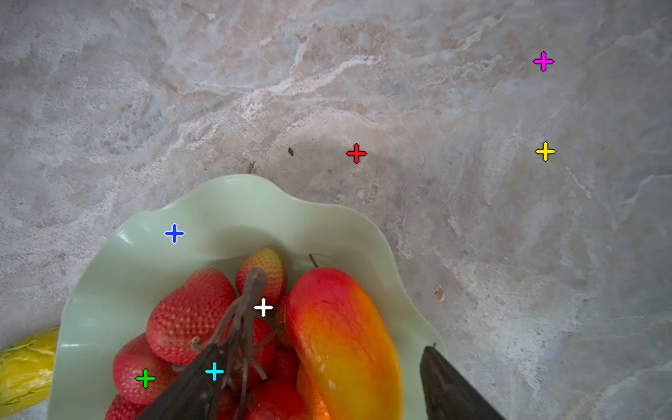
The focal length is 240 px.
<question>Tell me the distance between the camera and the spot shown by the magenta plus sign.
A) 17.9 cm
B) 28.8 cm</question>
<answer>A</answer>
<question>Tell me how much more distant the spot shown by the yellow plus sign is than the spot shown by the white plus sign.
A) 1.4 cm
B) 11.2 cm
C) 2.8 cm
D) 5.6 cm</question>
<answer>C</answer>
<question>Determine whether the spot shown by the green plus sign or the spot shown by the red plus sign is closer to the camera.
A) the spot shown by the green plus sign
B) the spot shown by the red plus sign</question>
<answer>A</answer>
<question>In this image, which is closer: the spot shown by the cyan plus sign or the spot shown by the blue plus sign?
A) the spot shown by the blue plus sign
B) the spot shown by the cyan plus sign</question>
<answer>B</answer>
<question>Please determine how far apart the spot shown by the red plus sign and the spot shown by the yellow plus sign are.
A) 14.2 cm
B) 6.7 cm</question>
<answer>A</answer>
